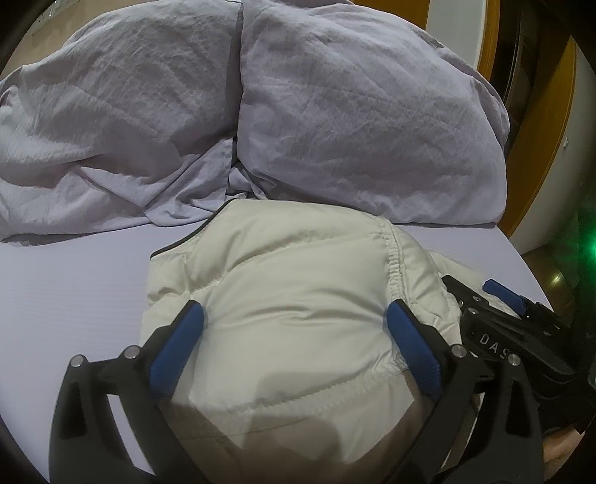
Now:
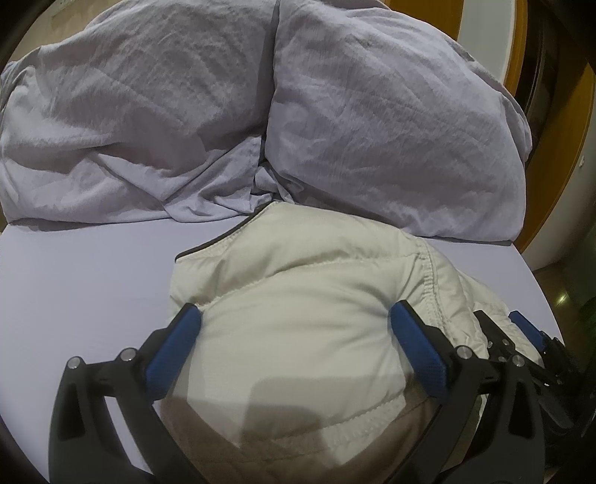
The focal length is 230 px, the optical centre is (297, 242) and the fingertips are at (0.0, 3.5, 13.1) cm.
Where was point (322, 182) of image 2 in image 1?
[293, 178]
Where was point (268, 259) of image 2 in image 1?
[227, 253]
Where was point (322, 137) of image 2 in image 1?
[288, 134]
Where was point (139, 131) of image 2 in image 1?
[118, 142]
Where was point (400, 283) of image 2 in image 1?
[359, 263]
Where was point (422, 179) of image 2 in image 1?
[392, 167]
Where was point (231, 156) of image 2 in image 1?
[204, 160]
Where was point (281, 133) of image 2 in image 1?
[250, 134]
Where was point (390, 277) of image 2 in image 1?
[346, 256]
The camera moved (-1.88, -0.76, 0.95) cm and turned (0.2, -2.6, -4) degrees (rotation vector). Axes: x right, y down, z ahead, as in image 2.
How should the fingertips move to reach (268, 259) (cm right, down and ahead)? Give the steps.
Same point in image 1: (227, 253)
Lens distortion: too large to triangulate
Estimated depth ≈ 12.0 cm
Right of the camera = (x - centre x) * depth / focal length = (268 - 297) * 12.0 / 230 = -1.5 cm
Down from the camera = (y - centre y) * depth / focal length = (259 - 242) * 12.0 / 230 = 0.9 cm
From the fingertips = (right, down, depth) - fingertips = (-1.5, 0.9, 12.0) - (0.0, 3.5, 13.1) = (-1.5, -2.6, -1.1) cm
Between the fingers? no
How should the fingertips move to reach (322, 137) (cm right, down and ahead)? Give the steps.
Same point in image 1: (288, 134)
Lens distortion: too large to triangulate
Estimated depth ≈ 24.4 cm
Right of the camera ≈ 2.9 cm
Down from the camera ≈ -12.0 cm
From the fingertips = (right, down, depth) - fingertips = (2.9, -12.0, 24.4) - (0.0, 3.5, 13.1) = (2.9, -15.5, 11.3) cm
Between the fingers? no
